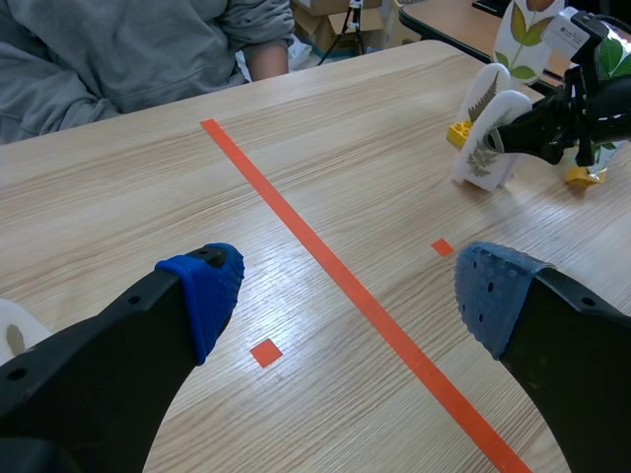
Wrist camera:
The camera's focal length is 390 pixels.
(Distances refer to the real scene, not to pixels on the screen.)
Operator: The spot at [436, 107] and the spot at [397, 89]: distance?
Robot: 7.3 cm.
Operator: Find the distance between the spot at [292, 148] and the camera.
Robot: 50.4 cm.
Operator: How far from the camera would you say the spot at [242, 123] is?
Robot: 52.9 cm.
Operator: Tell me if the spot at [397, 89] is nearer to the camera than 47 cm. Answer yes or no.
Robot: No.
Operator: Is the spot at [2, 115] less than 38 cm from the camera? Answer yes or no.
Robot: No.
